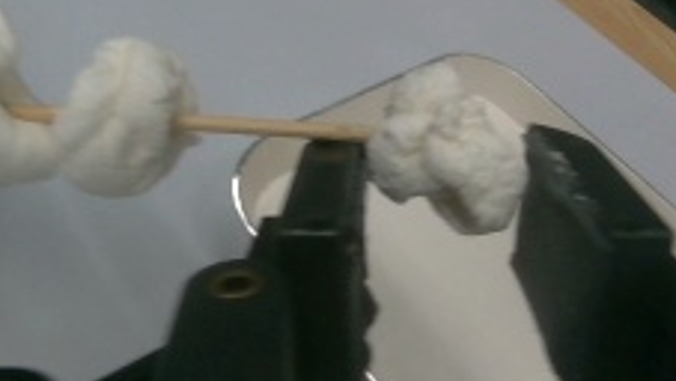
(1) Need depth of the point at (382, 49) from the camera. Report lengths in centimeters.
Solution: 30.4 centimeters
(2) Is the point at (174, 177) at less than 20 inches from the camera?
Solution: Yes
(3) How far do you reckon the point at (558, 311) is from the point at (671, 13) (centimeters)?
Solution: 179.2 centimeters
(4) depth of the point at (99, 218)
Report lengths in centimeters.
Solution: 21.8 centimeters
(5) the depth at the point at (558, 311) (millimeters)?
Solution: 82 millimeters
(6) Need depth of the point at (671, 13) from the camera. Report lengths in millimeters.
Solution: 1594 millimeters
